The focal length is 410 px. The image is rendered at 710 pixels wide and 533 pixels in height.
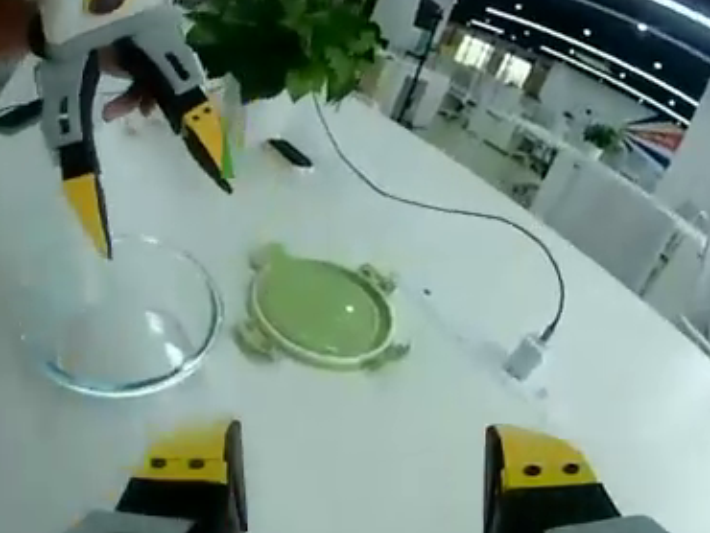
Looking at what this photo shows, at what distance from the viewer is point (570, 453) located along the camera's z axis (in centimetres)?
8.3

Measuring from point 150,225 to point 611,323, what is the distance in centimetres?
77.1

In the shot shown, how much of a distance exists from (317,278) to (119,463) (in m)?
0.306

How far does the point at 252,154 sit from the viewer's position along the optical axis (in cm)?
72.3

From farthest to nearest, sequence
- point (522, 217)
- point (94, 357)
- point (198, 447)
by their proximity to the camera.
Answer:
1. point (522, 217)
2. point (94, 357)
3. point (198, 447)

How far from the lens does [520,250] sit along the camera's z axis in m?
0.780

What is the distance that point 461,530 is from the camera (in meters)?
0.270

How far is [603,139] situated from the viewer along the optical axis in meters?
3.181

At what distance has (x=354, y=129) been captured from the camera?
1080mm

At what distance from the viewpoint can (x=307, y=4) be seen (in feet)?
1.899

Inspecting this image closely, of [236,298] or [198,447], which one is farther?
[236,298]

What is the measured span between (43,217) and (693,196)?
18.274 ft

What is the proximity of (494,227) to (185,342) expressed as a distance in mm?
678

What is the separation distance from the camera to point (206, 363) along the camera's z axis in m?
0.334

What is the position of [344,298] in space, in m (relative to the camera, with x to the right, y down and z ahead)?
(-0.012, 0.037, 0.471)

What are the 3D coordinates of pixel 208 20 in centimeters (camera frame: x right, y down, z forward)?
(-24.8, -39.4, 54.3)

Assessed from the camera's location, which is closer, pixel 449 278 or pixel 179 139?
pixel 449 278

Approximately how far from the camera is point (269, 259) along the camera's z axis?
0.481m

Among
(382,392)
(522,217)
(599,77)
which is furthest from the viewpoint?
(599,77)

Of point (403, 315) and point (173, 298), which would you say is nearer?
point (173, 298)

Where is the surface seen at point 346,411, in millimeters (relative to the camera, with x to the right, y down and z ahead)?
(-9, 129, 345)

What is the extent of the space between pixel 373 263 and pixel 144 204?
32.2 cm

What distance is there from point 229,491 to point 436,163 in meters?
1.089
